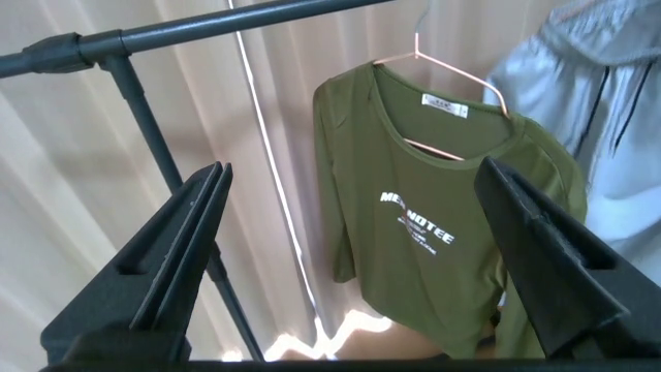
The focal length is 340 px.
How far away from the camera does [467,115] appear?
40.5 cm

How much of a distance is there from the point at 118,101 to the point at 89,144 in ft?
0.296

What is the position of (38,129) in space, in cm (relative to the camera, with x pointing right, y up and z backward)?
(-45.0, 8.7, -52.0)

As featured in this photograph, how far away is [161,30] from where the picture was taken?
1.099 ft

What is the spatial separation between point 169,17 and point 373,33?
335 millimetres

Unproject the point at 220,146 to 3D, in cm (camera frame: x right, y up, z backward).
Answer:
(-20.0, 7.4, -63.6)

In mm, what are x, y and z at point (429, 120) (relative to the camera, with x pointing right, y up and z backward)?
(132, 84, -431)

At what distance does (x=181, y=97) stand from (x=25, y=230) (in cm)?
38.9

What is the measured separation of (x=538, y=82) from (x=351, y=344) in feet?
3.234

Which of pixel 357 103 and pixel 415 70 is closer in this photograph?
pixel 357 103

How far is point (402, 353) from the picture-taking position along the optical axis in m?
1.093

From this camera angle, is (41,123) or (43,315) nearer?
(41,123)

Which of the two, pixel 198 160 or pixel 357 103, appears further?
pixel 198 160

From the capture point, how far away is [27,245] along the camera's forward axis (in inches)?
24.79

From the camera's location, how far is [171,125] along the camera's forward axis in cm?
59.0

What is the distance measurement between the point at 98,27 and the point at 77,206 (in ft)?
1.055

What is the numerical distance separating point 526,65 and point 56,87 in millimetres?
670

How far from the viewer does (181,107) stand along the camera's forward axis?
22.70 inches

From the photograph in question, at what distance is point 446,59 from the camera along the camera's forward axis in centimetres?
67.2

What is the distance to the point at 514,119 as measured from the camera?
379 mm

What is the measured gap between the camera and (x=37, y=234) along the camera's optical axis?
0.622 meters
